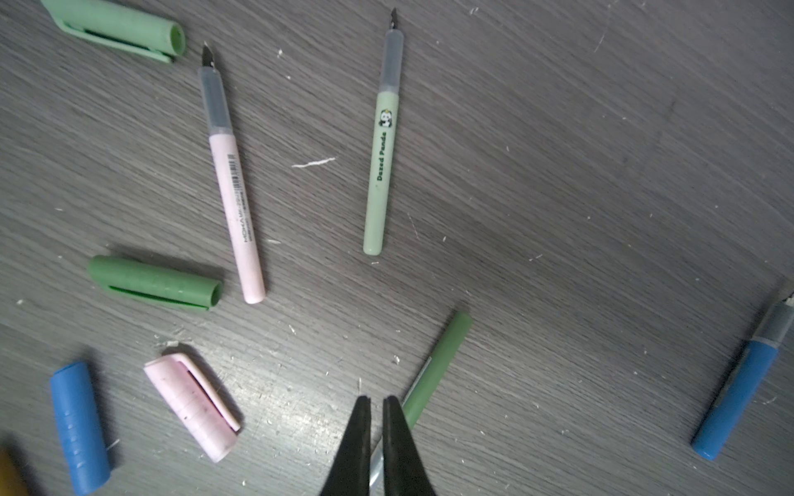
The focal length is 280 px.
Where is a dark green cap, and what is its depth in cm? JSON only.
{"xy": [128, 277], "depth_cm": 13.3}
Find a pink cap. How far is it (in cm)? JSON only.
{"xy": [186, 389], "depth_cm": 14.0}
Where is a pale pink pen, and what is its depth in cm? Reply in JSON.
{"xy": [219, 121], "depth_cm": 13.7}
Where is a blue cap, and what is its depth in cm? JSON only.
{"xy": [81, 439], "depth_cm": 13.4}
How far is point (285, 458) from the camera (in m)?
0.155
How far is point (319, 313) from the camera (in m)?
0.155
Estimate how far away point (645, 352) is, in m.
0.181
